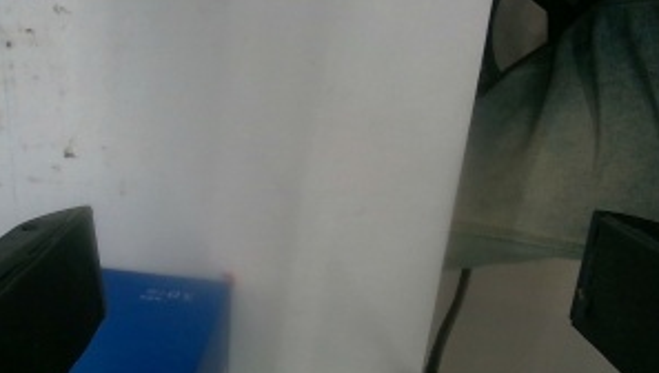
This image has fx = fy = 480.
From where this photo was taken, how far away is the point at <267, 294> in centimeters?
Answer: It's 34 cm away.
how about the blue box seen at <151, 351>, is it farther than 10 cm from the camera
Answer: yes
The point at <580, 223> — depth in centimeters?
Answer: About 43 cm from the camera.
Along the viewing direction, how far away is the point at <171, 254> in centimeters?
Answer: Its depth is about 33 cm.
